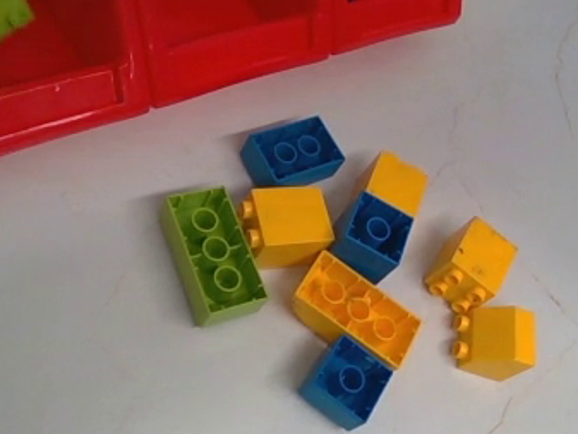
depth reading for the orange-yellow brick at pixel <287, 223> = 337mm
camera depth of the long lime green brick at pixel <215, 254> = 334mm
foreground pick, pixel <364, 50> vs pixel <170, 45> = pixel <170, 45>
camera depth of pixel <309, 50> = 398mm
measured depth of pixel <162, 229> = 346mm
